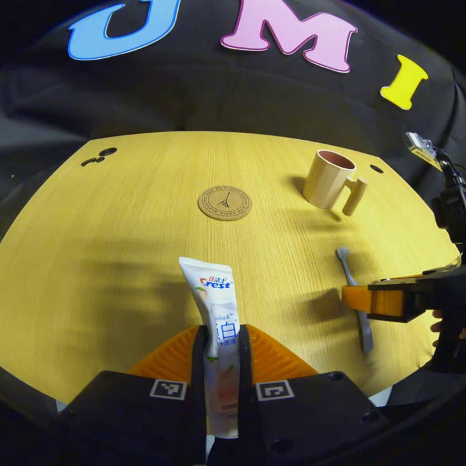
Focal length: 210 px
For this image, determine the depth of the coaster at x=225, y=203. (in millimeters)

~339 mm

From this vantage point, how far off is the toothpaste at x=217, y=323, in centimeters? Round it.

~12 cm

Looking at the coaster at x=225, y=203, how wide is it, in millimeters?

~90 mm

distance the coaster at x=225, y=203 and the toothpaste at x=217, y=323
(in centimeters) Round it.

~25 cm

